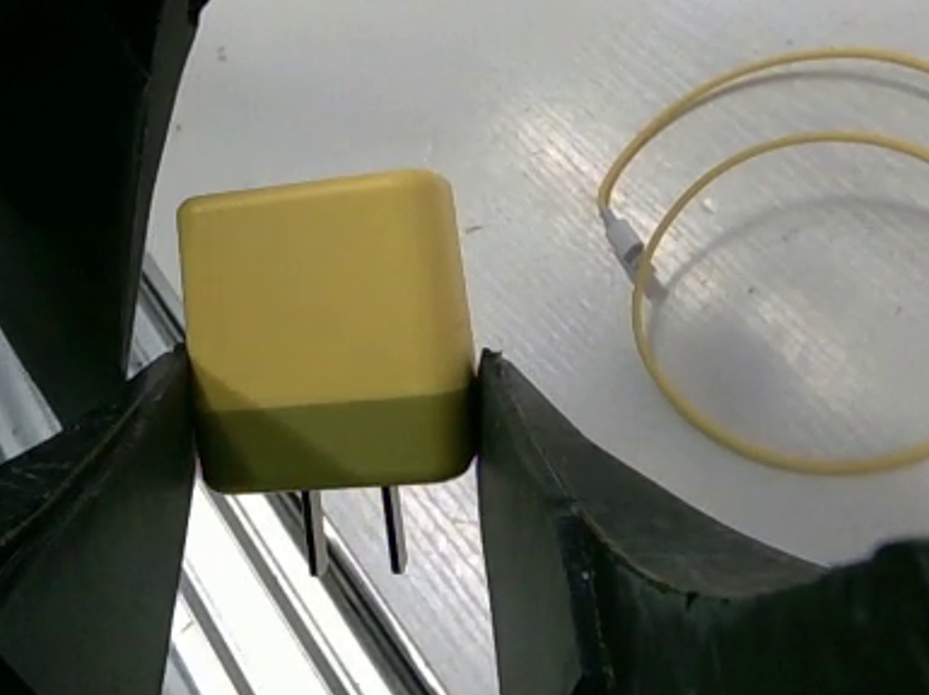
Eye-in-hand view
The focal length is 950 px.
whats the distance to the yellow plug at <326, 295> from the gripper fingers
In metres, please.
Around 0.021 metres, I'd say.
